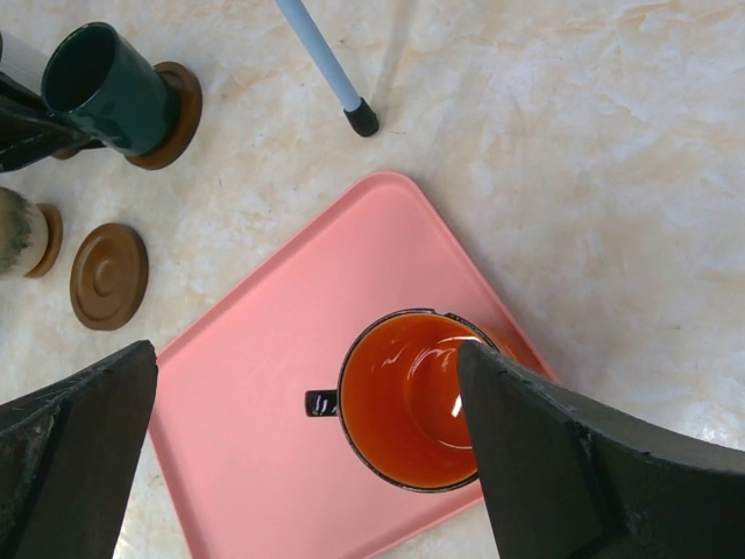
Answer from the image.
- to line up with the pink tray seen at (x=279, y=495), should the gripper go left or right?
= left
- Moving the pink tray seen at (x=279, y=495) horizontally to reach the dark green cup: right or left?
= left
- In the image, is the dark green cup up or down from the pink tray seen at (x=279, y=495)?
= up
